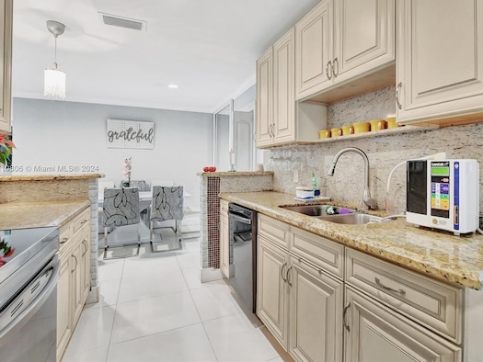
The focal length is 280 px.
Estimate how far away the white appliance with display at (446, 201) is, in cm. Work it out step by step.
Opposite edges: (455, 159), (455, 235)
Actual size ≈ 30.9 cm
Size in pixels = 235 - 159 = 76 px
Distance from the camera = focal length * actual size / size in pixels = 280 * 30.9 / 76 = 113.8 cm
